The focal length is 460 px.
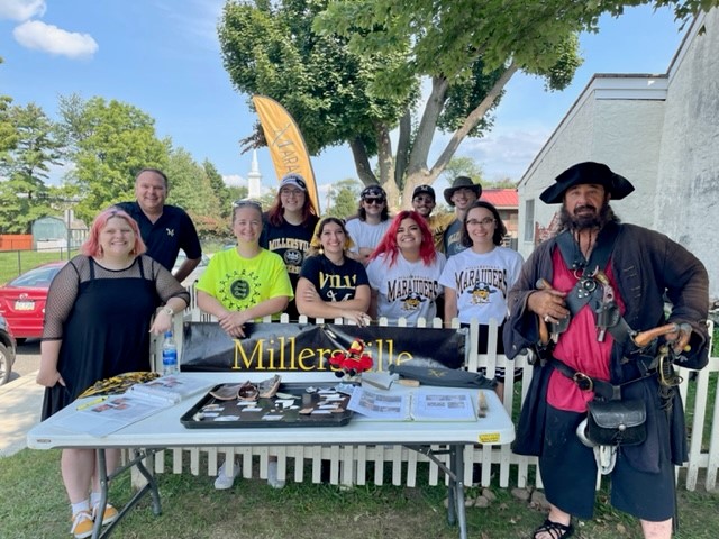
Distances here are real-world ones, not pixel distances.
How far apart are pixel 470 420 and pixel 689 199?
7.27m

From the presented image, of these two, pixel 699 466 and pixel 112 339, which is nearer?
pixel 112 339

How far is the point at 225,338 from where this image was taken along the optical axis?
2.97 metres

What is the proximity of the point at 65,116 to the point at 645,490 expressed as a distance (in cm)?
5141

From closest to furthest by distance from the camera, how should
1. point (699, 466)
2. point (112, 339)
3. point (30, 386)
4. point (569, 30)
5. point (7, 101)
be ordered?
point (112, 339) < point (699, 466) < point (569, 30) < point (30, 386) < point (7, 101)

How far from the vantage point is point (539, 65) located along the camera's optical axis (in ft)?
14.4

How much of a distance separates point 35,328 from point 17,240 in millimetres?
36486

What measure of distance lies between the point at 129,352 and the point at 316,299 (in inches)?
46.1

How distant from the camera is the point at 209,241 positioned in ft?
158

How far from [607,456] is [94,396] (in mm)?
2573

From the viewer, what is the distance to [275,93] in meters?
13.2

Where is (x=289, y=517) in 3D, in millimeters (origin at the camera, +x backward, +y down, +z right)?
(-2922, 1584, -449)

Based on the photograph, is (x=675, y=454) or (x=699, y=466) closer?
(x=675, y=454)

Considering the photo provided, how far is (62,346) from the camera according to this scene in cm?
258

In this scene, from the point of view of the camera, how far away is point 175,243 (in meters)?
3.66

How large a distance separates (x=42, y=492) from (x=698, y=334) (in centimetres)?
413

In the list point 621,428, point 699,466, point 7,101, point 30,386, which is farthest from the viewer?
point 7,101

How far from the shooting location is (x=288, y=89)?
12977 millimetres

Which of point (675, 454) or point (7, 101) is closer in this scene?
point (675, 454)

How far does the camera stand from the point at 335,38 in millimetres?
12484

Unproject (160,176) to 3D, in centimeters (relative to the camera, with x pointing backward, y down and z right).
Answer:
(-361, -73, -157)

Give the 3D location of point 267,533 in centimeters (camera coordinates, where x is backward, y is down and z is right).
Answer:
(-276, 160, -55)

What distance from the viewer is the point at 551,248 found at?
8.05 feet
